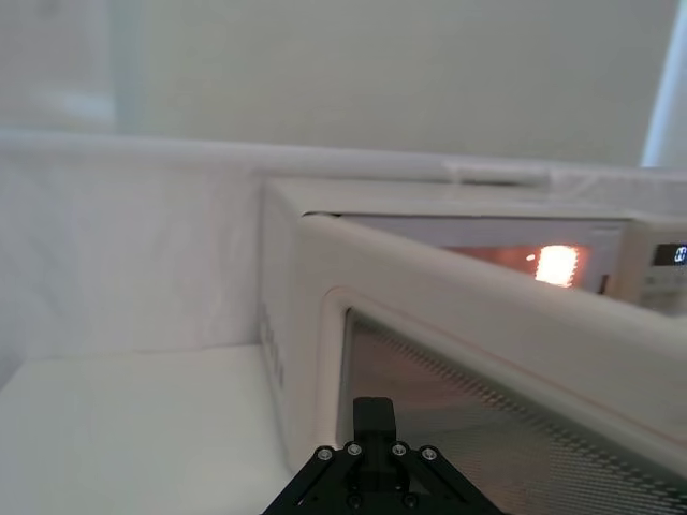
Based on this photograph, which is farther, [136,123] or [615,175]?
[615,175]

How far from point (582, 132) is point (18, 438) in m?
1.056

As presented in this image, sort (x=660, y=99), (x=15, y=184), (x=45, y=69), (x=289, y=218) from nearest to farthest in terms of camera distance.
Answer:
(x=289, y=218)
(x=15, y=184)
(x=45, y=69)
(x=660, y=99)

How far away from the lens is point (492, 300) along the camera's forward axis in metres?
0.214

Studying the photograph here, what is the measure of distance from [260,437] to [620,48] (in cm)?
99.7

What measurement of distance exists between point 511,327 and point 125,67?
1.999 feet

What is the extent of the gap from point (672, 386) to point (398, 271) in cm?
13.9

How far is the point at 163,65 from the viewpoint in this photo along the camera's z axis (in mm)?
593

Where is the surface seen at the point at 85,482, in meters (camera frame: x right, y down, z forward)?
(-0.242, 0.208, 0.390)

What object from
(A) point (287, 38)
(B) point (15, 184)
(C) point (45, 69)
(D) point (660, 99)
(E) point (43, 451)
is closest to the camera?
(E) point (43, 451)

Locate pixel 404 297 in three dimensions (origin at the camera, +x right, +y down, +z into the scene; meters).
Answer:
(0.034, 0.024, 0.256)

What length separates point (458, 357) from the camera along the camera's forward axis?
23.4 cm

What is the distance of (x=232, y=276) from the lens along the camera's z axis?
0.607 meters

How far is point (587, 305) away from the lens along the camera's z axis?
0.191 meters

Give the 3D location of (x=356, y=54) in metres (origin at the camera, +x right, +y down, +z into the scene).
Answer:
(0.016, -0.326, 0.678)

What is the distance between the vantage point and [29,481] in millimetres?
384

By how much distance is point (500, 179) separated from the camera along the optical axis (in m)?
0.693

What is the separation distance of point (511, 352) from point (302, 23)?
0.603m

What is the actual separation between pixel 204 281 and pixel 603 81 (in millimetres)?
883

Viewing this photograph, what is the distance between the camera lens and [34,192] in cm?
49.7

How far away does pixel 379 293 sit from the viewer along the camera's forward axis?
0.272 meters

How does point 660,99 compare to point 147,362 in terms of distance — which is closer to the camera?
point 147,362

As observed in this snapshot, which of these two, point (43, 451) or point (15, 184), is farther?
point (15, 184)
